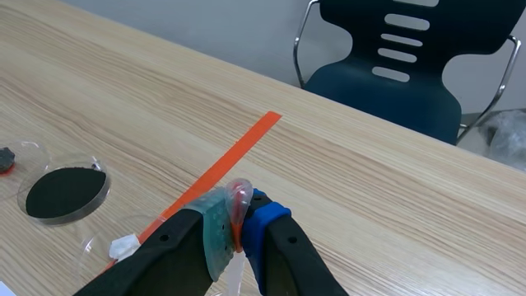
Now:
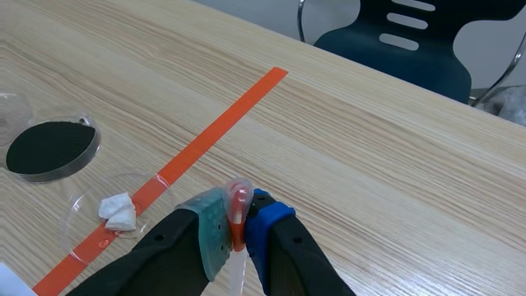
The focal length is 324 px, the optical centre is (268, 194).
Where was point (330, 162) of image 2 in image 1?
[320, 201]
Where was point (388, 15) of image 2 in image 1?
[379, 50]
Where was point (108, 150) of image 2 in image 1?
[117, 193]
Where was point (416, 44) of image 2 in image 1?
[407, 76]
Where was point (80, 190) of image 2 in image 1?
[92, 232]
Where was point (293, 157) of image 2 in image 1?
[286, 196]
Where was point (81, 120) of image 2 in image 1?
[93, 166]
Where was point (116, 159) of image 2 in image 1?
[124, 202]
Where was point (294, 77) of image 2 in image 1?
[286, 121]
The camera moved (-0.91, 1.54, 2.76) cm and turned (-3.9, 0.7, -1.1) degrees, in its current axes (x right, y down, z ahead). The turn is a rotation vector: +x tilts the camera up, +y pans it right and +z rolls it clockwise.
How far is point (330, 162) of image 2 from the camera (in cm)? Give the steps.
Same point in image 1: (320, 201)
Lens distortion: small
With the camera's turn undone = (320, 201) rotated by (3.9, -0.7, 1.1) degrees = (316, 180)
Disparity in y = 180 - 162 = 18 px
Pixels from centre = 180 - 194 = -14 px
Depth = (focal length * move down - pixels from centre * move ahead) / disparity = (324 * 1.54 - (-14) * 2.76) / 18 = (498.96 - (-38.64)) / 18 = 537.6 / 18 = 29.9 cm
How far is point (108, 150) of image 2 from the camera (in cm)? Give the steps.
Same point in image 1: (117, 193)
Lens distortion: small
With the camera's turn undone = (117, 193) rotated by (3.9, -0.7, 1.1) degrees = (112, 168)
Disparity in y = 168 - 150 = 18 px
Pixels from centre = 168 - 194 = -26 px
Depth = (focal length * move down - pixels from centre * move ahead) / disparity = (324 * 1.54 - (-26) * 2.76) / 18 = (498.96 - (-71.76)) / 18 = 570.72 / 18 = 31.7 cm
